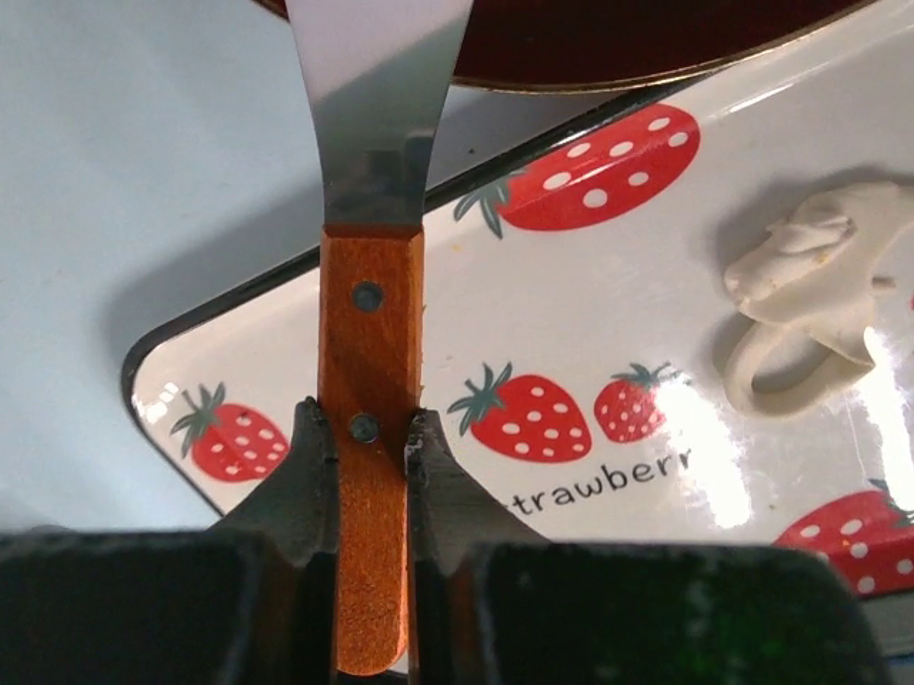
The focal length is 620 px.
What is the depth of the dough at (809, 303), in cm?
20.9
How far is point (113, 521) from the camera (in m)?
0.355
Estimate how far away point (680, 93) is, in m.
0.187
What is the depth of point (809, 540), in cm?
28.7
